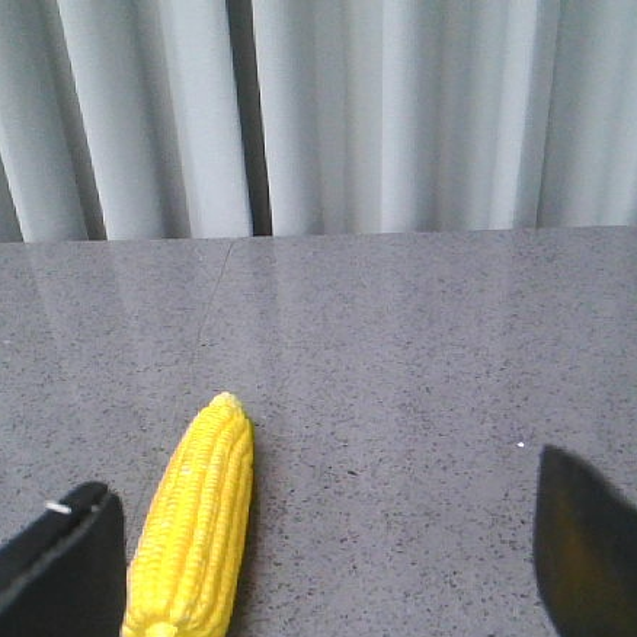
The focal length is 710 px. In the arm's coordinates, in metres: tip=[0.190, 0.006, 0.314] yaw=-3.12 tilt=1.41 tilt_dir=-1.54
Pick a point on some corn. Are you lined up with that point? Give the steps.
Corn: at (183, 567)
Spot straight below the gripper: below the picture
Gap right in the picture: about -0.079 m
Gap up in the picture: about 0.138 m
Picture right, in the arm's axes = (cos(yaw), sin(yaw)) = (cos(-3.12), sin(-3.12)) = (-1.000, -0.022)
Picture up, in the arm's axes = (-sin(yaw), cos(yaw)) = (0.022, -1.000)
Move = gap right * picture right + gap up * picture up = -0.079 * (-1.000, -0.022) + 0.138 * (0.022, -1.000) = (0.082, -0.136) m
New position = tip + move = (0.190, 0.006) + (0.082, -0.136) = (0.272, -0.130) m
Distance to move = sqrt(0.082^2 + (-0.136)^2) = 0.159 m
Lined up (within 0.02 m)? 0.159 >= 0.02, so no
